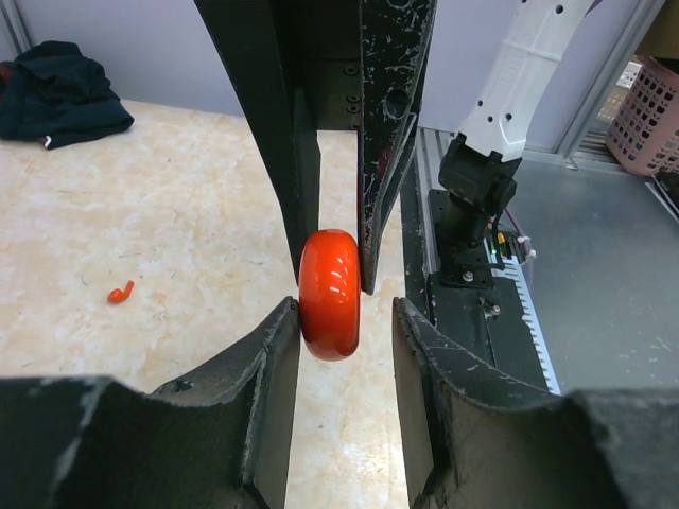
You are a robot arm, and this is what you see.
**Question:** Quick one: depth of the spot at pixel <656, 178> in millimeters? Format: JSON
**Answer:** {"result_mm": 757}

**Question:** What is the direct line distance between the spot at pixel <656, 178> and the spot at pixel <164, 75> in millimeters? Format: JSON
**Answer:** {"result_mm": 922}

**Question:** From this vantage point, how far off is the spot at pixel <398, 486> in millimeters? Format: JSON
**Answer:** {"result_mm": 347}

**Question:** Can you estimate how far the spot at pixel <190, 418> is from the spot at pixel <445, 54> in millimeters? Format: JSON
**Answer:** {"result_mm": 783}

**Question:** Compute the depth of the spot at pixel <445, 54> in camera coordinates. I need it in millimeters. Format: JSON
**Answer:** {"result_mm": 713}

**Question:** For this photo, is the spot at pixel <49, 155> or the spot at pixel <190, 418> closer to the camera? Format: JSON
**Answer:** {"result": "spot at pixel <190, 418>"}

**Question:** How far is the spot at pixel <164, 75> beyond the spot at pixel <367, 464> as seen from the camera in millimeters? Format: JSON
**Answer:** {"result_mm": 396}

